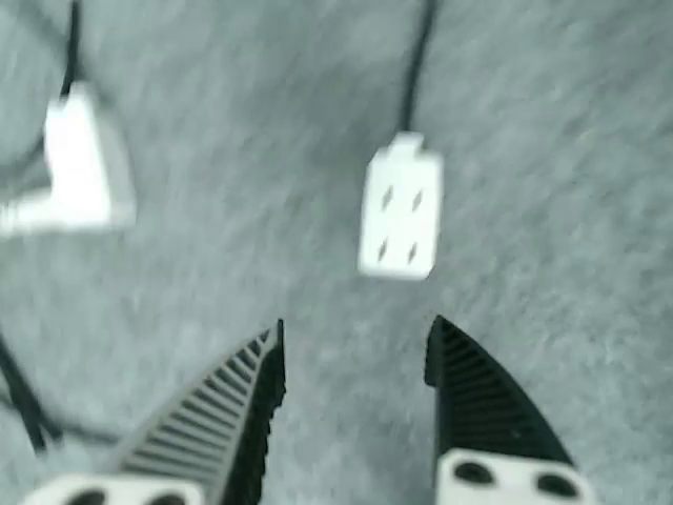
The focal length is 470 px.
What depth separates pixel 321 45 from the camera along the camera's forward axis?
8.07 inches

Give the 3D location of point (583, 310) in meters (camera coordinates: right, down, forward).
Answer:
(0.108, 0.025, 0.206)

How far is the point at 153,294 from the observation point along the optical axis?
22.5 cm

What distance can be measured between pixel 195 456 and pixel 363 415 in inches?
5.90

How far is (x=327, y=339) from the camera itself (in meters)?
0.219

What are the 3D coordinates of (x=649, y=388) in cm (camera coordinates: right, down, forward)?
(13.8, 5.9, 20.8)

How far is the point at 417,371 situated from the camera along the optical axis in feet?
0.711

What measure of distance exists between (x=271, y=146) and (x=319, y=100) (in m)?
0.029

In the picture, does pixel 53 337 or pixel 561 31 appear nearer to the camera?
pixel 561 31

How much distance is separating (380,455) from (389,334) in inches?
2.29

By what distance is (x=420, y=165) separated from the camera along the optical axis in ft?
0.616

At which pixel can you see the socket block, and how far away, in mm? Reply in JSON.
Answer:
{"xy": [401, 210], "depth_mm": 190}

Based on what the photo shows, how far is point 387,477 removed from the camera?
224mm

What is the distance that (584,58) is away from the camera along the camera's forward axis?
19.6 centimetres

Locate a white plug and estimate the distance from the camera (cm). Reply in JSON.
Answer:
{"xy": [79, 173], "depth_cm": 19.2}

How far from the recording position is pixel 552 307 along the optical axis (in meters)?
0.207

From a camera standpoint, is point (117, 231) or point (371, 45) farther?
point (117, 231)

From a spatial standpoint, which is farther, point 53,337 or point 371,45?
point 53,337

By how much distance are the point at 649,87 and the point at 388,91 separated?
0.106 meters
